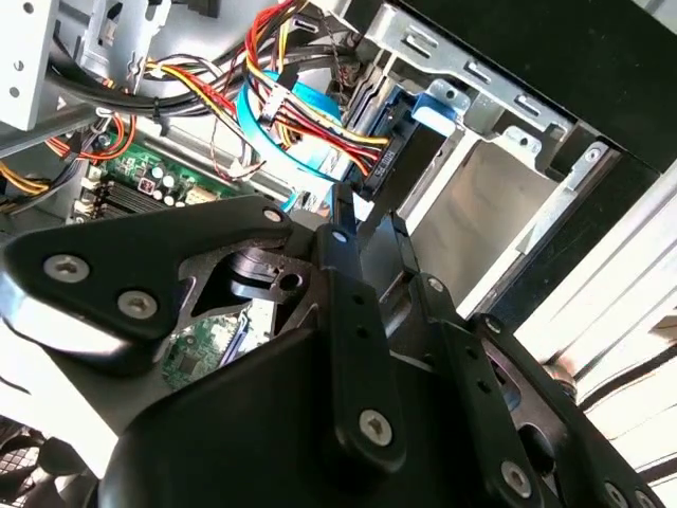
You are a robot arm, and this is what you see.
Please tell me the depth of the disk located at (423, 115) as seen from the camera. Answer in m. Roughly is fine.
About 0.16 meters.
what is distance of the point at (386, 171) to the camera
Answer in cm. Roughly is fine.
About 18 centimeters.
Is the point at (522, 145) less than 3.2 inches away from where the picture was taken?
Nope.
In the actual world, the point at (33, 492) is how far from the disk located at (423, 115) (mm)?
About 364 millimeters.
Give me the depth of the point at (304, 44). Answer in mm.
About 225 millimeters.
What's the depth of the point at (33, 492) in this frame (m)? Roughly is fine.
About 0.30 meters.
